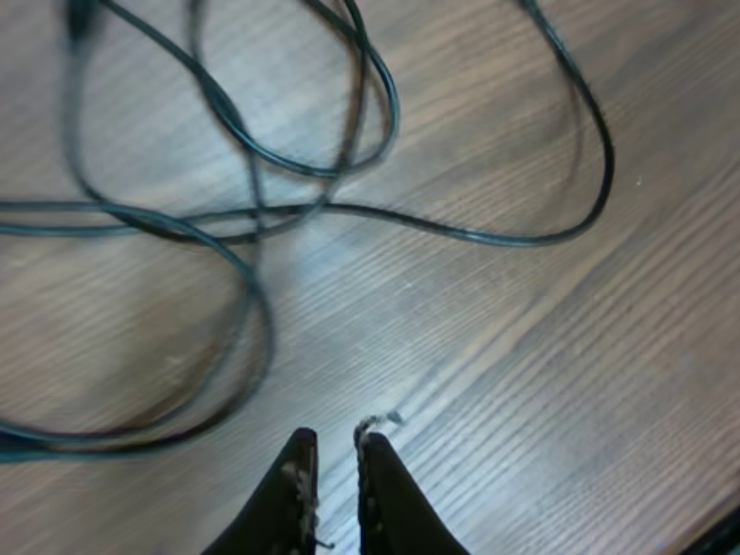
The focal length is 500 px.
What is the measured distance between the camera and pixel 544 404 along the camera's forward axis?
307 mm

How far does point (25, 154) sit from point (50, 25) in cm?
6.3

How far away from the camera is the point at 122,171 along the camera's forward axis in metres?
0.243

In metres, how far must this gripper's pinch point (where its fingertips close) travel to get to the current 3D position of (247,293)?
0.178

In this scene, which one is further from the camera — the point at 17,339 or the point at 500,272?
the point at 500,272

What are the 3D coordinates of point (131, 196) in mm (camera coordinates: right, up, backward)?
(-119, 41, -245)

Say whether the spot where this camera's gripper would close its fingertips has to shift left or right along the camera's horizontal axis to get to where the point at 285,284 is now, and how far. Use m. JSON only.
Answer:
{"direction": "left", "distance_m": 0.040}

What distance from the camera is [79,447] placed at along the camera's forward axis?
0.808 ft

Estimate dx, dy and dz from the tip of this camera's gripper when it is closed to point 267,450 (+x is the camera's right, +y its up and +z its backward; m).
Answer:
(-0.051, -0.060, -0.174)

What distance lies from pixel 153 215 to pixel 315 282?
0.089m

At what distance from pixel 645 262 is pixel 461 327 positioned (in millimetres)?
126

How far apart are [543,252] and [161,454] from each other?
0.790ft

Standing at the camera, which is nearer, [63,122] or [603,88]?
[63,122]

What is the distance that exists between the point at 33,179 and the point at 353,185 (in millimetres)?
159

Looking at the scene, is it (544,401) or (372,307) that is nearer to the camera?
(372,307)

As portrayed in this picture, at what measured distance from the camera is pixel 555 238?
0.301 metres

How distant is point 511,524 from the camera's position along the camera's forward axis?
1.009 ft

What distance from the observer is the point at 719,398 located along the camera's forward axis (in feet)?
1.107

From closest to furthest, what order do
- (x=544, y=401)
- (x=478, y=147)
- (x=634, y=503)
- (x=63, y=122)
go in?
(x=63, y=122), (x=478, y=147), (x=544, y=401), (x=634, y=503)

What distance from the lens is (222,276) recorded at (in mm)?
258

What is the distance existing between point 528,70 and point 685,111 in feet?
0.358

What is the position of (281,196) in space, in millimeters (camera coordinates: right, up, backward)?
(-47, 43, -262)

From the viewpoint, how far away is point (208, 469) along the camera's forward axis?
10.33 inches

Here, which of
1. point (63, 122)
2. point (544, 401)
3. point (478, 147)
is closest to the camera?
point (63, 122)

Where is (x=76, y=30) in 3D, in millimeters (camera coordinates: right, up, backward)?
(-142, 120, -234)

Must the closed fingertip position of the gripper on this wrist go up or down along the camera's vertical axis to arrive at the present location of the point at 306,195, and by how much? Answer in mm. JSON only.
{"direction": "up", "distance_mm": 78}

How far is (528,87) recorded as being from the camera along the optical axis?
11.44 inches
